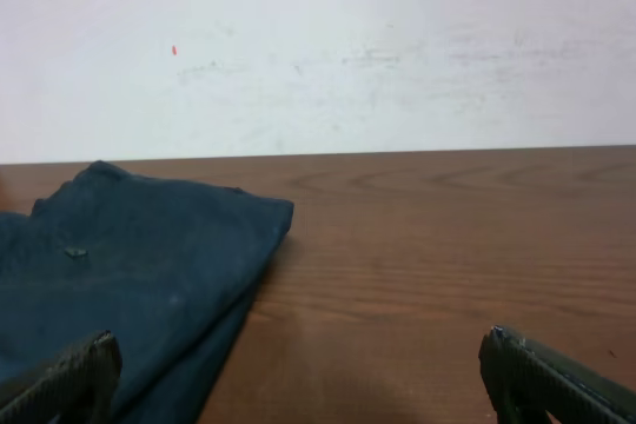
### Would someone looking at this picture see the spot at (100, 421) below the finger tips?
yes

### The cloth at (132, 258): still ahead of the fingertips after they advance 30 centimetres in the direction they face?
no

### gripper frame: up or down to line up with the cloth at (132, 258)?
down

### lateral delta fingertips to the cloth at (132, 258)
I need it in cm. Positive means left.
13.2

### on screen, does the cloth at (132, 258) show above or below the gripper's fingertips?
above

